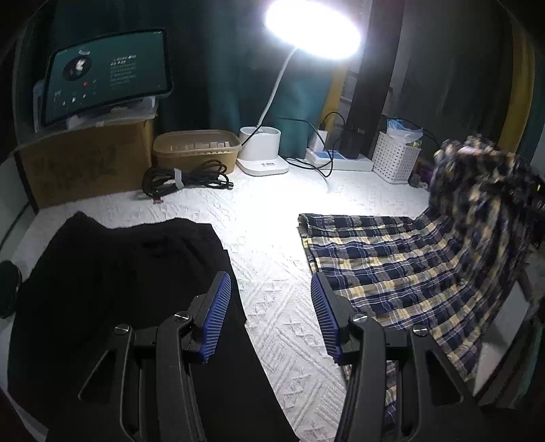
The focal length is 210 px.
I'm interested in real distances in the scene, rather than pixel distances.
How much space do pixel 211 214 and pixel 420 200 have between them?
1.583ft

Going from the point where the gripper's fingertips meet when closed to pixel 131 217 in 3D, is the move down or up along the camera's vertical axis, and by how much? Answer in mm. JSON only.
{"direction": "up", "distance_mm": 48}

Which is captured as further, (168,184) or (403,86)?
(403,86)

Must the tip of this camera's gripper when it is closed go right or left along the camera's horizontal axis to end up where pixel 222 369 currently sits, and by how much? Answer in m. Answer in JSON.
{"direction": "left", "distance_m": 0.036}

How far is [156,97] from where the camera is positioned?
0.250 meters

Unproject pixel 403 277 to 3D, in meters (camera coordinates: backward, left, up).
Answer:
(-0.224, -0.174, -0.066)

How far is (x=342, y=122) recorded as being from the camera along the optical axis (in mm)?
448

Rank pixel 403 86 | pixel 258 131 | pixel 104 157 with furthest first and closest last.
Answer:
pixel 403 86, pixel 258 131, pixel 104 157

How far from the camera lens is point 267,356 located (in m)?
0.152

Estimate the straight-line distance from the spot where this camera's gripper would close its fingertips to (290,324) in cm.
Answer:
7.7

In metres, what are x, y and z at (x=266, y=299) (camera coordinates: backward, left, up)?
(-0.196, 0.002, -0.071)

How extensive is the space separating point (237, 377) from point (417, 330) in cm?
12.9

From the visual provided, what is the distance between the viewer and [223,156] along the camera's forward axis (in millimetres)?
337

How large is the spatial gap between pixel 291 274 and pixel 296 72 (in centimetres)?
33.3

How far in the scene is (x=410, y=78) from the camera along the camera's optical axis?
3.912 feet

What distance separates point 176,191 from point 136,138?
0.362 feet

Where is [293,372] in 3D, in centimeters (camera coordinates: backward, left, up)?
(-14.3, -2.0, -12.3)

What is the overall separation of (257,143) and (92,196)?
1.068ft

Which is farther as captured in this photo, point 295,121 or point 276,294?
point 295,121

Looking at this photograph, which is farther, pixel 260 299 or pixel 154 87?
pixel 154 87

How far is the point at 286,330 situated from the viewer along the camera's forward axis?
0.567 feet

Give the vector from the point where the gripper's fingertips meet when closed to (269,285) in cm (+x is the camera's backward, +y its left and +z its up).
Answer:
(-7.9, 0.0, -2.5)

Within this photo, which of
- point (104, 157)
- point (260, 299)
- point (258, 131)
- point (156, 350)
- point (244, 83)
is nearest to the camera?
point (156, 350)

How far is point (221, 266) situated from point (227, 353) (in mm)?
91

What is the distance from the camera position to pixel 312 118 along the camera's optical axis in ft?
1.269

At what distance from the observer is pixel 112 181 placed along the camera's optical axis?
0.263m

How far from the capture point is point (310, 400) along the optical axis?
12.5 centimetres
